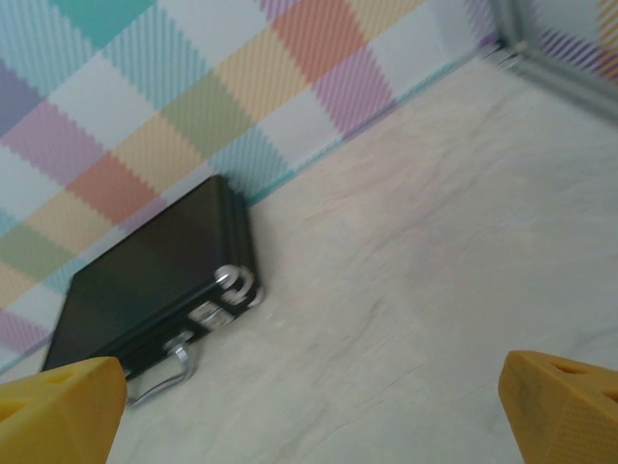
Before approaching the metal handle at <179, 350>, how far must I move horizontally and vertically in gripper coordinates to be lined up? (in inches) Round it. Shift 5 inches to the left and 8 inches down.
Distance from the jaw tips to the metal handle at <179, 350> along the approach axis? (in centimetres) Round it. 24 centimetres or so.
